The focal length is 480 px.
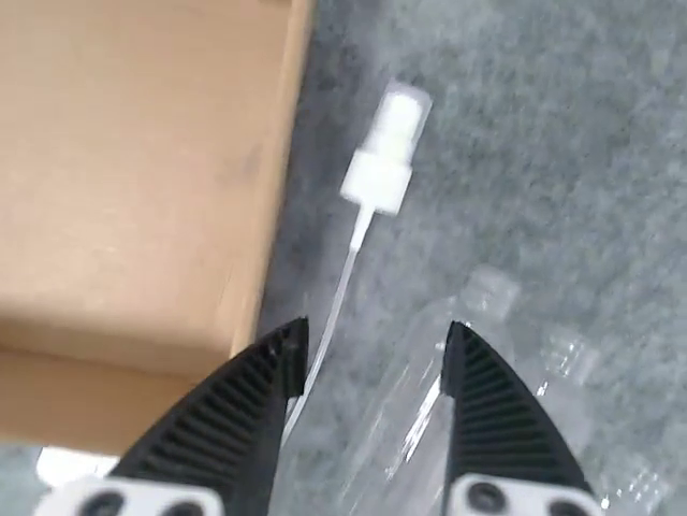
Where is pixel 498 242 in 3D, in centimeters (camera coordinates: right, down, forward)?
(5.9, -0.7, 19.8)

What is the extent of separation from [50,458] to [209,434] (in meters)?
0.169

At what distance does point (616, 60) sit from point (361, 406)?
0.566ft

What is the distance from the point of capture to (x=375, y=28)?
0.576 feet

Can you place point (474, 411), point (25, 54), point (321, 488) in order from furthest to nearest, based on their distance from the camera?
point (321, 488) > point (25, 54) > point (474, 411)

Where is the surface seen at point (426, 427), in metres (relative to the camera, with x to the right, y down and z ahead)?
(0.033, 0.076, 0.218)

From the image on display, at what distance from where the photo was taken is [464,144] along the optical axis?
0.188m

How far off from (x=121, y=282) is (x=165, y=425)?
0.122 meters

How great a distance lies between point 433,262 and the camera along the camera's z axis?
0.652 feet

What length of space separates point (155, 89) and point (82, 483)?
14.2cm

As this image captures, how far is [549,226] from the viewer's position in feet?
0.645

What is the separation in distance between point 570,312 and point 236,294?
0.460ft

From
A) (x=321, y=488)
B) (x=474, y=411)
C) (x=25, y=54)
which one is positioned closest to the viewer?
(x=474, y=411)

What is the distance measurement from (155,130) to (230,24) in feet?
0.154

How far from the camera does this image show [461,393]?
0.104m

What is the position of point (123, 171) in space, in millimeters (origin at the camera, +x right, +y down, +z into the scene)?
(-86, -33, 183)

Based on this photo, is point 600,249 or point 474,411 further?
point 600,249

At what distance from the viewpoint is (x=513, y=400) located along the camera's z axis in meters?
0.101

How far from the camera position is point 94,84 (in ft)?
0.570

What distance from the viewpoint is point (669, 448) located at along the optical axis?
22.6 centimetres

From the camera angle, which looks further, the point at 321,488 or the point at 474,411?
the point at 321,488

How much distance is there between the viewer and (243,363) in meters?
0.111
